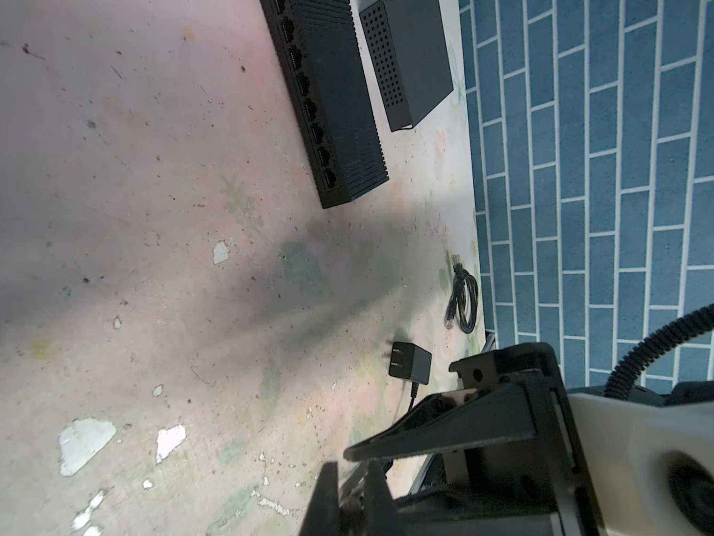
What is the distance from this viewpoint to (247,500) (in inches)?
7.14

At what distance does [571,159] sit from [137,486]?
2.282ft

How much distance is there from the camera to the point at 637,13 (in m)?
0.497

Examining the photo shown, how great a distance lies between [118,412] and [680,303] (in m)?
0.754

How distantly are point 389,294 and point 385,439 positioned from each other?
0.206 metres

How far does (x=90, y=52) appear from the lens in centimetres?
13.6

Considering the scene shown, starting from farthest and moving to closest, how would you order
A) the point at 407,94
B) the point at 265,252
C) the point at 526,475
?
1. the point at 407,94
2. the point at 265,252
3. the point at 526,475

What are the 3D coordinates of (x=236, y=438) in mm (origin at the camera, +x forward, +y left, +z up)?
(178, 72, -95)

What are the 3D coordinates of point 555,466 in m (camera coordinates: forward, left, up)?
(0.122, -0.079, -0.074)

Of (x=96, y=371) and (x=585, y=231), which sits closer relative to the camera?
(x=96, y=371)

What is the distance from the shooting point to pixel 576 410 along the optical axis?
0.138 m

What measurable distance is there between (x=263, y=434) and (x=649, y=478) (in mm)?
184

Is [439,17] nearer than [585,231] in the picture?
Yes

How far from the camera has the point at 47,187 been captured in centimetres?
12.0

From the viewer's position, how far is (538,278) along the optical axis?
2.098ft

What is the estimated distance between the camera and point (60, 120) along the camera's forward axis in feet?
0.411

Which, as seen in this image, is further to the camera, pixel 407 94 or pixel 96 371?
pixel 407 94

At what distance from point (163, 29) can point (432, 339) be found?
0.390m

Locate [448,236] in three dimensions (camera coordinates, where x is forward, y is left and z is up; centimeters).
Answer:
(48.7, -13.8, 4.1)

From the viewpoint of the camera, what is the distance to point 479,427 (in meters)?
0.128

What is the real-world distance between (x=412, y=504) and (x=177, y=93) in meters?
0.210

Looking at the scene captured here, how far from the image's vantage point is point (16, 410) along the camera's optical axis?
107 mm

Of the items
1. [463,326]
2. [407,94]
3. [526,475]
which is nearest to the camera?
[526,475]
